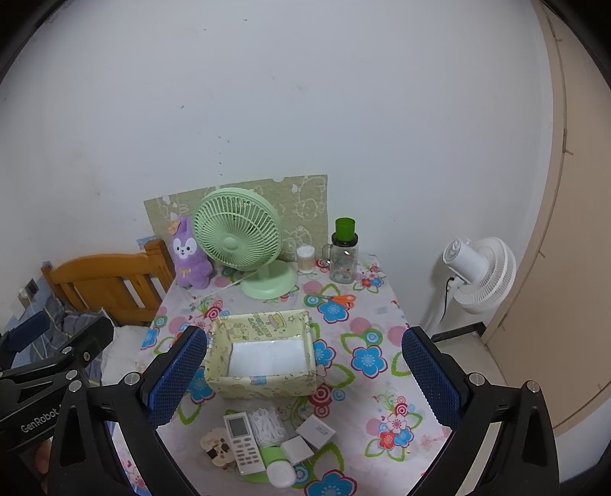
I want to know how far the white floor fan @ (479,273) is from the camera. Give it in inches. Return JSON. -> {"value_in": 24.9}
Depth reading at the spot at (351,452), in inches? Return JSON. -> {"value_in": 12.0}
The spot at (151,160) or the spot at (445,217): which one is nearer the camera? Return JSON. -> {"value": "spot at (151,160)"}
